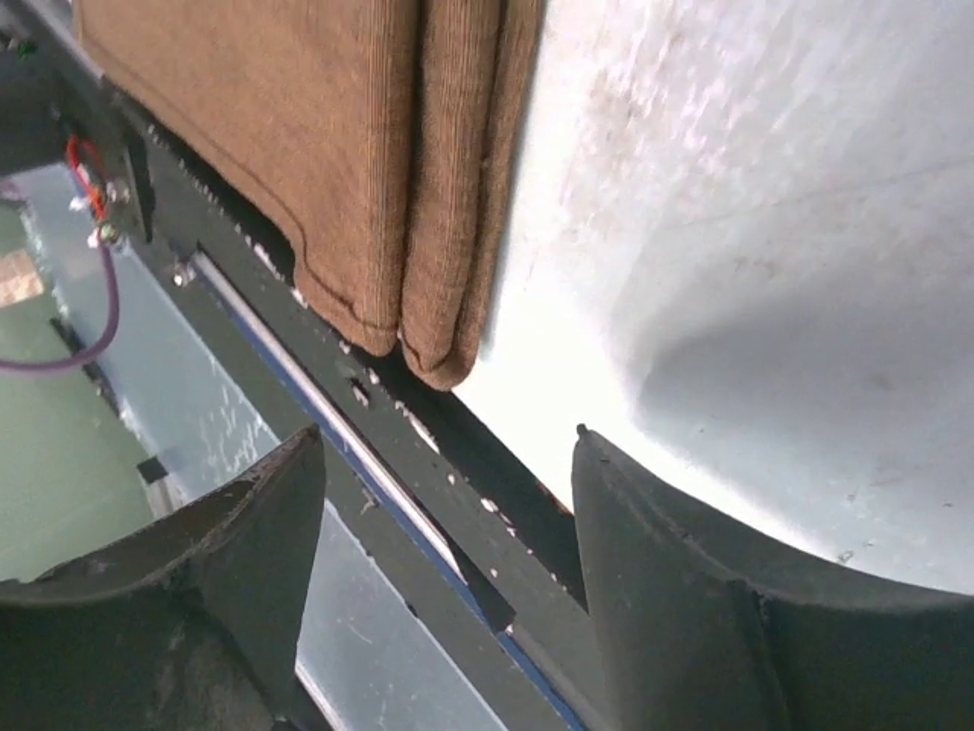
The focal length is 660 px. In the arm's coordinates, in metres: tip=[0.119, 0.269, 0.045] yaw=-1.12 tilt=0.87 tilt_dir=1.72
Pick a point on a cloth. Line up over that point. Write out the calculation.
Cloth: pixel (343, 99)
Where the gripper would land: (550, 376)
Error right in the image ≈ -0.063 m
Error up in the image ≈ 0.057 m
Image right, in the arm's axes = (cos(yaw), sin(yaw)) = (cos(-1.12), sin(-1.12)) = (0.436, -0.900)
Image up, in the arm's axes = (-sin(yaw), cos(yaw)) = (0.900, 0.436)
Move = error right · image right + error up · image up = -0.063 · (0.436, -0.900) + 0.057 · (0.900, 0.436) = (0.024, 0.082) m
New position = tip + move = (0.119, 0.269) + (0.024, 0.082) = (0.143, 0.351) m
Length of the move = √(0.024² + 0.082²) = 0.085 m
Lined up before moving (within 0.02 m)? 0.085 ≥ 0.02, so no
